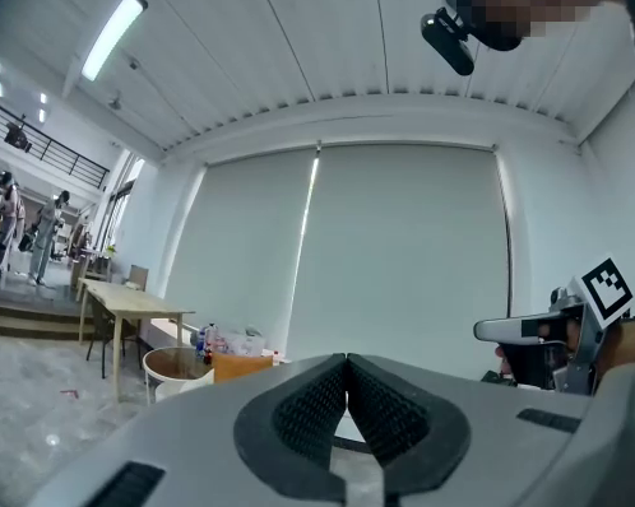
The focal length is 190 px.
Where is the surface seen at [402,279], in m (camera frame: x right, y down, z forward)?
(0.623, 0.195, 1.323)

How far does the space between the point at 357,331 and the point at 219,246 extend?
5.335ft

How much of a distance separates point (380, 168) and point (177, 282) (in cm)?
258.2

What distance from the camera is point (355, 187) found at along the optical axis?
1.61m

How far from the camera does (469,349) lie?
1.04 meters

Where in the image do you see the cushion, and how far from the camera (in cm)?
(241, 367), 101.1 cm

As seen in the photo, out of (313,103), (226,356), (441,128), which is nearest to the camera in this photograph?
(226,356)

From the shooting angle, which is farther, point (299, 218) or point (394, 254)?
point (299, 218)

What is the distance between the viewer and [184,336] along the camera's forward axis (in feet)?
5.93

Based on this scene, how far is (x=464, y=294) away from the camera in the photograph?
114.0cm

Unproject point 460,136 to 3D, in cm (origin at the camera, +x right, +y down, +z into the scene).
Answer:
(125.9, -107.8, 129.6)

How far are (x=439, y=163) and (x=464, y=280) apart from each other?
41.02 inches

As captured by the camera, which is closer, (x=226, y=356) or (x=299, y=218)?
(x=226, y=356)

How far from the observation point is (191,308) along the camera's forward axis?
197.0 centimetres

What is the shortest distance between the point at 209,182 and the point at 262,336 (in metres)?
2.01

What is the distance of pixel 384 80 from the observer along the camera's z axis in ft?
4.18

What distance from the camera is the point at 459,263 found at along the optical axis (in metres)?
1.20

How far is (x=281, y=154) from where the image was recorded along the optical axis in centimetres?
200.4
